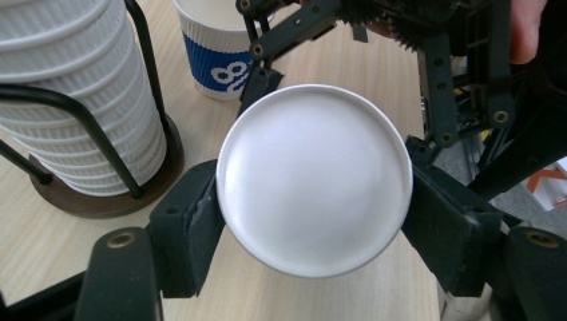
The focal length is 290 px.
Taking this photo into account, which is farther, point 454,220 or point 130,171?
point 130,171

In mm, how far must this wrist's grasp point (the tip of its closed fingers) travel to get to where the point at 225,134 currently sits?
174

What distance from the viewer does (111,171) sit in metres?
0.186

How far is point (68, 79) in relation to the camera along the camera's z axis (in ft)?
0.393

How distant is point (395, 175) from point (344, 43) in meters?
0.341

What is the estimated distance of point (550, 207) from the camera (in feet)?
3.693

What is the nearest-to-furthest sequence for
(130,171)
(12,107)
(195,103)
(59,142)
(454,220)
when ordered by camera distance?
1. (454,220)
2. (12,107)
3. (59,142)
4. (130,171)
5. (195,103)

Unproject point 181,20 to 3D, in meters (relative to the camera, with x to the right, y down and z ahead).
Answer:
(-0.078, -0.107, 0.220)

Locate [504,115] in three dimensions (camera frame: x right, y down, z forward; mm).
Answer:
(97, -20, 126)

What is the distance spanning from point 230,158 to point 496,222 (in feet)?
0.215

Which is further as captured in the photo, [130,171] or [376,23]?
[130,171]

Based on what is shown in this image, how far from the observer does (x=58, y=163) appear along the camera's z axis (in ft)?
0.553

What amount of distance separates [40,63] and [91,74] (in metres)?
0.019

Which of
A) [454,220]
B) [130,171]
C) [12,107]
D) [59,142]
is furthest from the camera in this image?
[130,171]

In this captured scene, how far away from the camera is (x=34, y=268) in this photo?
0.191 meters

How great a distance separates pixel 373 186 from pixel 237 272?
0.168 m

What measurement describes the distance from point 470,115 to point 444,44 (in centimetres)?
3.4

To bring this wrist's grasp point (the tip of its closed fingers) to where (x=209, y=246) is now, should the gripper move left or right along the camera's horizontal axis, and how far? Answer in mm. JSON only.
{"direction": "left", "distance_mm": 30}

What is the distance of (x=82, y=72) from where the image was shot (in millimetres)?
122

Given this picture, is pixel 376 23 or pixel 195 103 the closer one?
pixel 376 23

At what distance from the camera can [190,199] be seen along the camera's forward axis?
0.239 feet

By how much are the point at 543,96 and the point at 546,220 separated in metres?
1.095

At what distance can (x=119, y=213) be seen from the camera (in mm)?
212

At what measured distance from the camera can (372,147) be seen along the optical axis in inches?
3.10

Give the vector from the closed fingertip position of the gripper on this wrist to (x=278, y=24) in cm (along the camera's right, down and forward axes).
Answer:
(-1.2, -7.4, 2.8)

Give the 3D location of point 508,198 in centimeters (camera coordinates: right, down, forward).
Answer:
(86.5, 14.7, 110.7)

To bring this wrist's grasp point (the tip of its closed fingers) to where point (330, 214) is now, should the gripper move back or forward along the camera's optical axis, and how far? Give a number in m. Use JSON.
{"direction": "back", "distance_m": 0.034}
